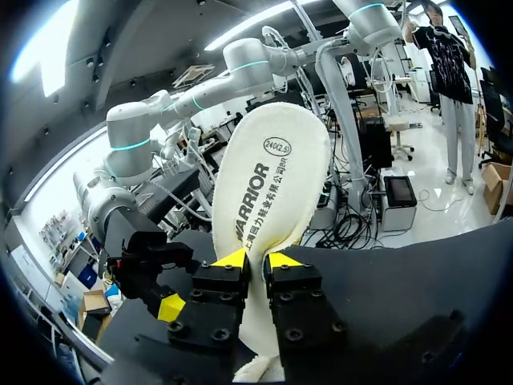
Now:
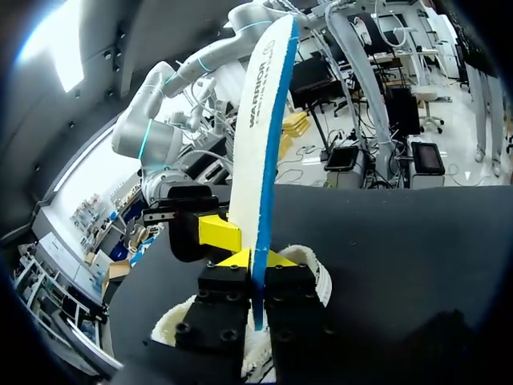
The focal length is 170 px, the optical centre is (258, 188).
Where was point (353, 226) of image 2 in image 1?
[346, 285]
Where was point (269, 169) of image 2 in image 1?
moved
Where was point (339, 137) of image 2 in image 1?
hidden
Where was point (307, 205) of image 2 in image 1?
hidden
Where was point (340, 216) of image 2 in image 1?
[334, 277]
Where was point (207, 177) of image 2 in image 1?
[177, 206]
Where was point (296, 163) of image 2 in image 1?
hidden
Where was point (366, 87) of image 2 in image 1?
[345, 128]
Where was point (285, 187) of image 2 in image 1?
hidden
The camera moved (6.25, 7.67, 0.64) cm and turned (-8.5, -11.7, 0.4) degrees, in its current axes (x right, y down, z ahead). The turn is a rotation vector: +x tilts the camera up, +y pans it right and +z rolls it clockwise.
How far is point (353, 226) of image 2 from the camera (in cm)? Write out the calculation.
Same point in image 1: (346, 285)
Lens distortion: too large to triangulate
Depth by eye ≈ 20.1 cm
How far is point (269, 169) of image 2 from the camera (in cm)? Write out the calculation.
Same point in image 1: it moved, so can't triangulate
Depth by eye ≈ 9.1 cm
